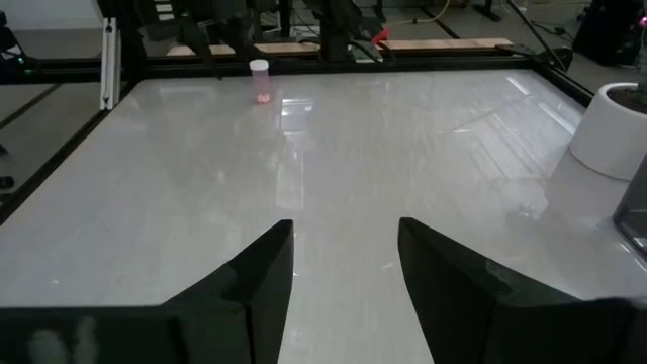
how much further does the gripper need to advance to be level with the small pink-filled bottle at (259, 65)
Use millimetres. Approx. 418 mm.
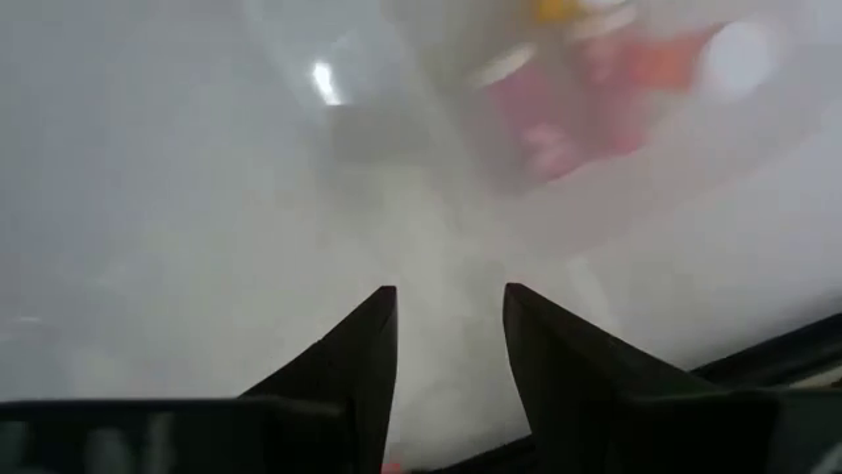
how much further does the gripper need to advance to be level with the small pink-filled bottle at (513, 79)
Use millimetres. Approx. 128 mm.
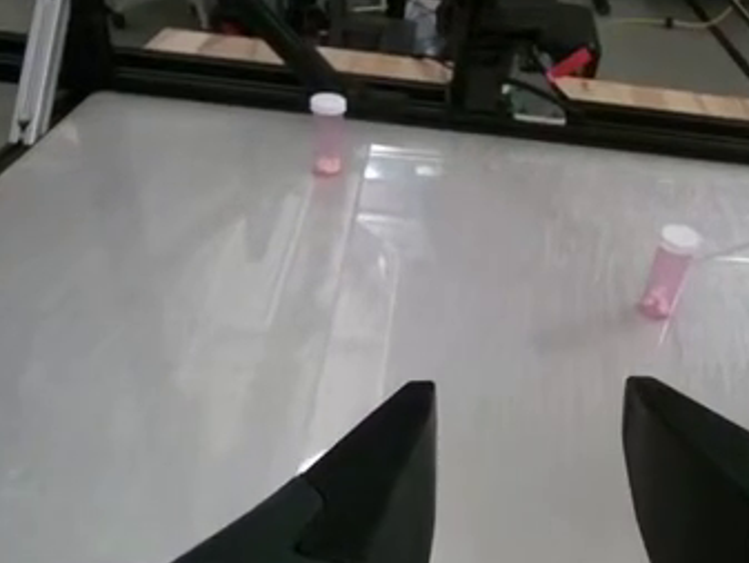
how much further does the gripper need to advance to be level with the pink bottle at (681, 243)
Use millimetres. Approx. 347 mm.
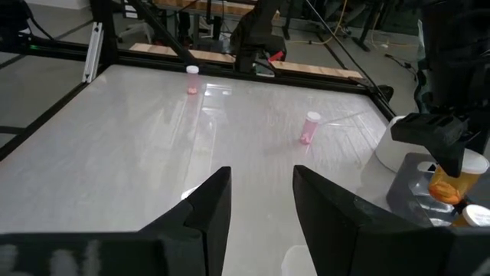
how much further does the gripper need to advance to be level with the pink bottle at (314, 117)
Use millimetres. Approx. 350 mm.
